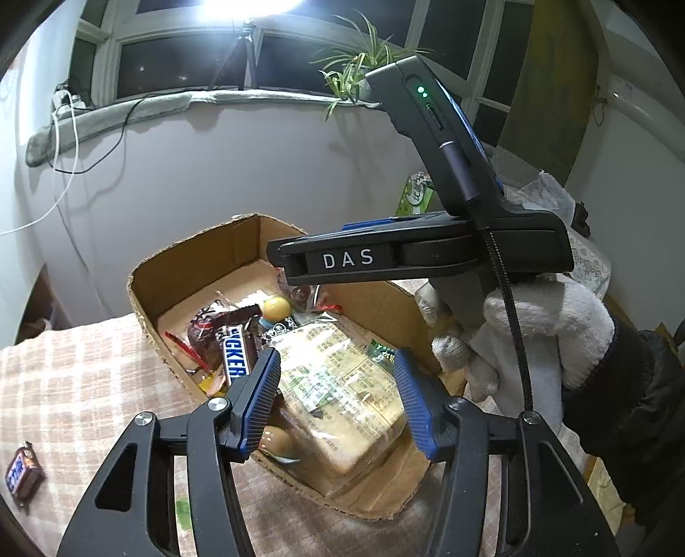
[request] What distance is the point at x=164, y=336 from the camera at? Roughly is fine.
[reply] Its depth is about 20cm.
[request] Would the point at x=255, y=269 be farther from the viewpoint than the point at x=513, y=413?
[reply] yes
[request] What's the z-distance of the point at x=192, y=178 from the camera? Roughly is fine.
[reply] It's about 48cm away.
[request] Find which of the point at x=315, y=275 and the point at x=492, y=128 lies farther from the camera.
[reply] It's the point at x=492, y=128.
